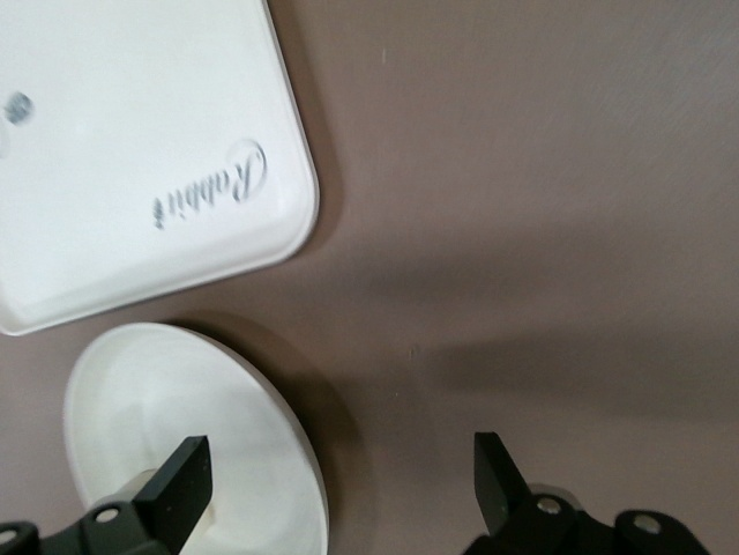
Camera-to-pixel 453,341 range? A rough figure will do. ~0.21 m
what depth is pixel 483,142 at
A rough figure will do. ~0.18 m
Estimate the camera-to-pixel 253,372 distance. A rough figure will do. ~0.24 m
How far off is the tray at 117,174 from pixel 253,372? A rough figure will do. ~0.15 m
